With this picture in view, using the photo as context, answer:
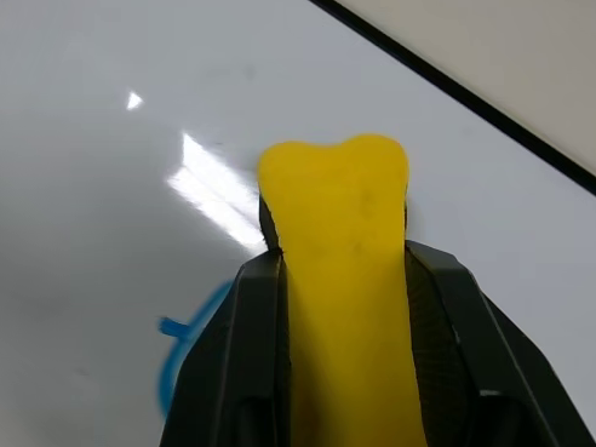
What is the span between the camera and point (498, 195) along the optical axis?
0.118 metres

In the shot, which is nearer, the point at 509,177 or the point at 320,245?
the point at 320,245

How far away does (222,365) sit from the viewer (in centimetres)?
6.6

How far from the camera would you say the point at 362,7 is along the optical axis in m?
0.133

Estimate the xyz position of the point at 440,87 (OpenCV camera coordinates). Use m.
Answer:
(0.038, -0.036, 0.126)

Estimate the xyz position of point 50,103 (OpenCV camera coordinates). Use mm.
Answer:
(-67, -32, 128)

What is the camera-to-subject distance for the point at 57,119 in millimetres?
127

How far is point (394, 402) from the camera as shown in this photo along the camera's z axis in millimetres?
89

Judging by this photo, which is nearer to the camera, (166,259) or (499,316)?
(499,316)

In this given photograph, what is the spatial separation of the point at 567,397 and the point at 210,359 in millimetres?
48

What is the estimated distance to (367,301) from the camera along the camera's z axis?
9.2cm

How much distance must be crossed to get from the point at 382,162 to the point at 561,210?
2.02 inches

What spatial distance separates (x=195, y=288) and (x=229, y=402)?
5.8 cm

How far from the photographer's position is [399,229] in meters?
0.095

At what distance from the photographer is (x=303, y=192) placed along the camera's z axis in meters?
0.097

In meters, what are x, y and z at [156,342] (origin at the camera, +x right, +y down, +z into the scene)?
(-0.033, 0.028, 0.113)

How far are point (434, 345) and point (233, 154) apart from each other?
71 millimetres

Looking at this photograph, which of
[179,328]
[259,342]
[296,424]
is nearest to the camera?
[259,342]

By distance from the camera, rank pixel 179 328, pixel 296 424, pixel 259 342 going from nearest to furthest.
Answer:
pixel 259 342
pixel 296 424
pixel 179 328

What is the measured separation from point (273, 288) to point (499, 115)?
0.082m

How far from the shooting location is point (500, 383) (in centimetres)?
6.2

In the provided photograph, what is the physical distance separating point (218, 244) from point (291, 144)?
0.109ft
